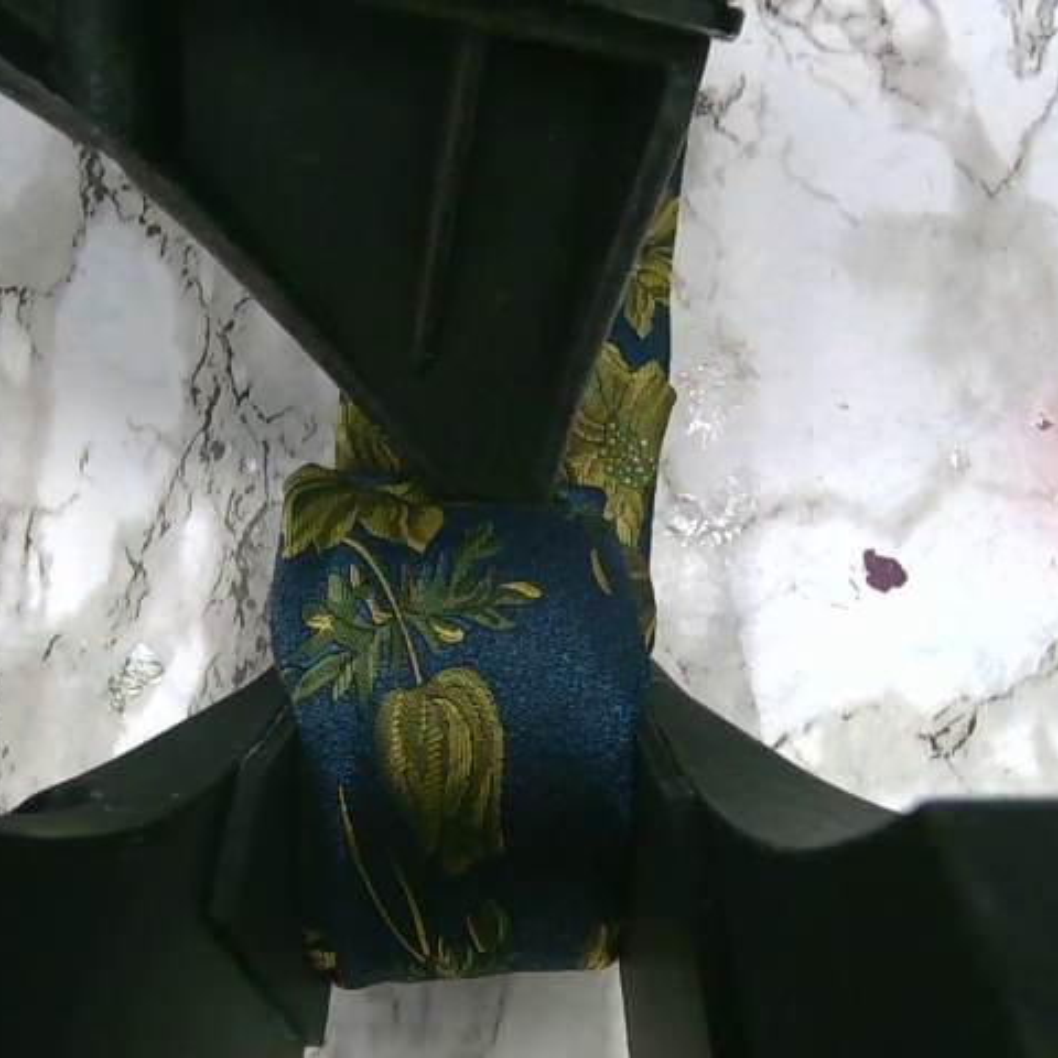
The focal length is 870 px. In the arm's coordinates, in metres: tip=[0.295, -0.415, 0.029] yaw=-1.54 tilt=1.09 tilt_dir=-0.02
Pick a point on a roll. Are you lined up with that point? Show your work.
Roll: at (459, 706)
Spot straight below the gripper: (482, 648)
Offset right in the picture ≈ -0.005 m
Offset up in the picture ≈ -0.011 m
Picture right, in the arm's axes = (cos(yaw), sin(yaw)) = (cos(-1.54), sin(-1.54)) = (0.031, -1.000)
Picture up, in the arm's axes = (-sin(yaw), cos(yaw)) = (1.000, 0.031)
Move = offset right * picture right + offset up * picture up = -0.005 * (0.031, -1.000) + (-0.011) * (1.000, 0.031) = (-0.011, 0.005) m
Target = tip + move = (0.295, -0.415) + (-0.011, 0.005) = (0.284, -0.410) m
Length of the move = sqrt((-0.011)^2 + 0.005^2) = 0.012 m
Lined up (within 0.02 m)? 0.012 < 0.02, so yes
